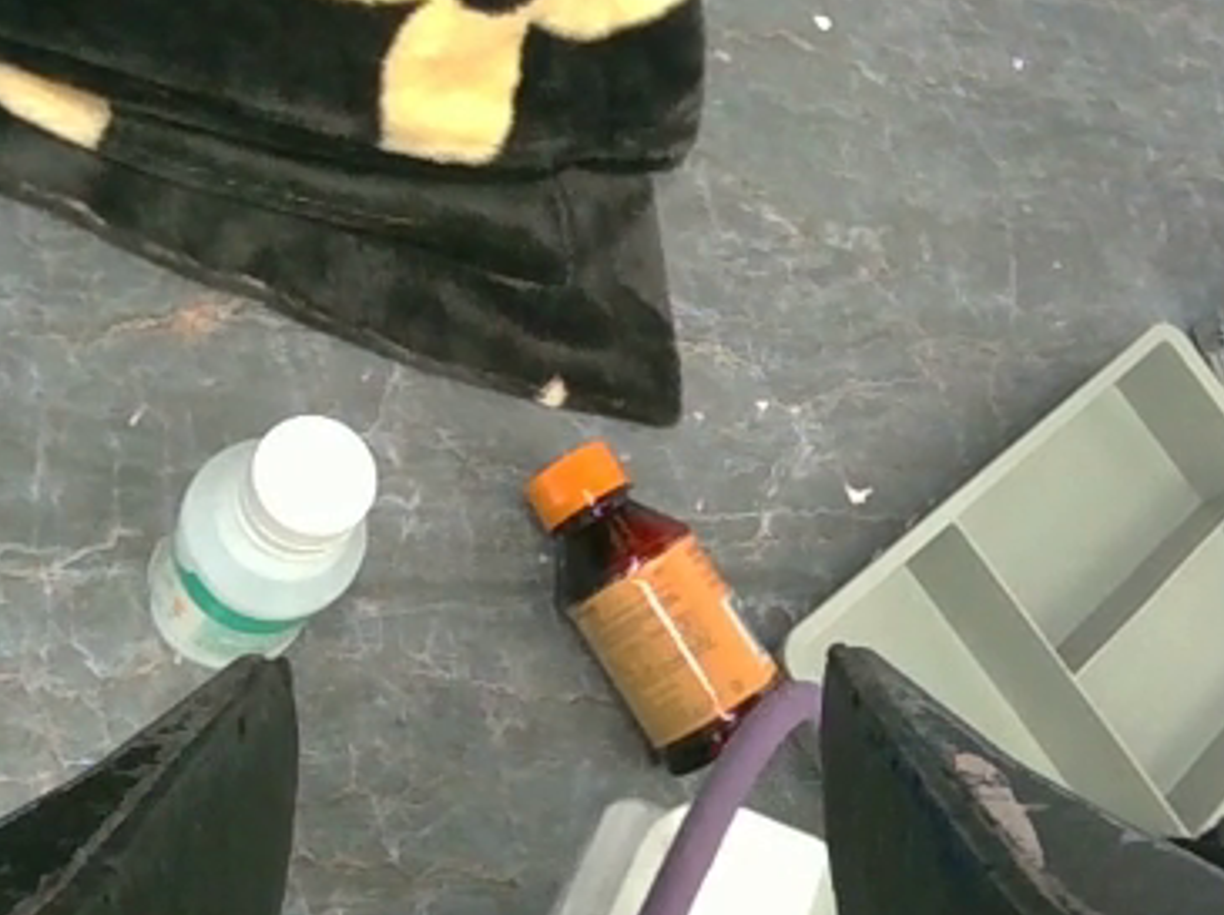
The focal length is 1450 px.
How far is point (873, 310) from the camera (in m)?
0.540
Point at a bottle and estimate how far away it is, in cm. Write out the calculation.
Location: (642, 594)
Edges: (587, 641), (709, 563)
Size in the image = sqrt((709 - 587)^2 + (641 - 563)^2) = 145 px
Real size: about 4.2 cm
Distance from the camera = focal length * real size / size in the image = 1450 * 4.2 / 145 = 42.0 cm
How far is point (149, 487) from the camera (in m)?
0.414
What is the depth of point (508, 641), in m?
0.441
